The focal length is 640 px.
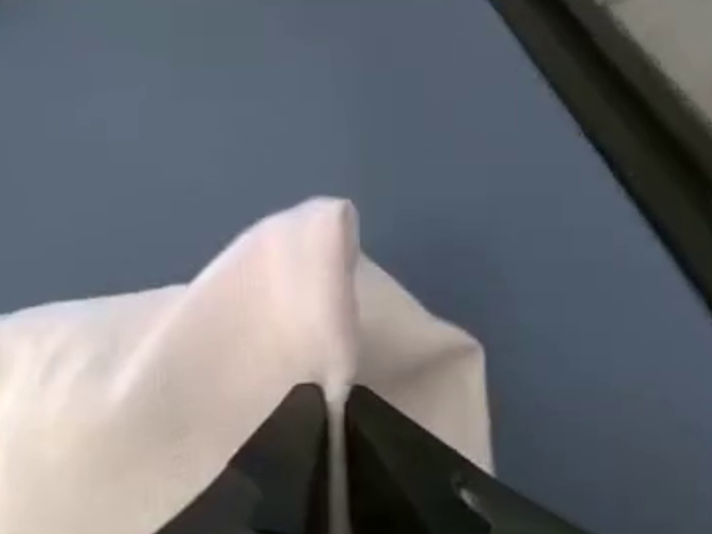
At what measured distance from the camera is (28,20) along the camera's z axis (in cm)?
28.5

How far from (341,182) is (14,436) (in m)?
0.102

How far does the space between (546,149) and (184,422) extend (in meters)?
0.100

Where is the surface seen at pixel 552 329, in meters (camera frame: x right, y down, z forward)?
(0.039, 0.013, 0.136)

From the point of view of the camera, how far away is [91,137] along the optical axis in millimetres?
229

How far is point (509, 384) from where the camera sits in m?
0.135

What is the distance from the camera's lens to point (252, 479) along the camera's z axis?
69 millimetres

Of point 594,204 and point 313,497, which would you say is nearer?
point 313,497

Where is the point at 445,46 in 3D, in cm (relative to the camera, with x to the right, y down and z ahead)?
(2.3, -5.8, 17.7)

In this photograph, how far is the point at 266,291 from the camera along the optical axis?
0.120 meters

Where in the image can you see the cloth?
(315,319)

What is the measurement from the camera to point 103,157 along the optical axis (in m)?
0.221

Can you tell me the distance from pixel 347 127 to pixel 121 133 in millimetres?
91

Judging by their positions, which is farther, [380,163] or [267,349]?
[380,163]

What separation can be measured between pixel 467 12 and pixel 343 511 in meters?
0.136

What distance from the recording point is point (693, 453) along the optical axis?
0.118m

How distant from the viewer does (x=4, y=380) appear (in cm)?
14.1

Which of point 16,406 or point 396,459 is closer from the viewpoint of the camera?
point 396,459
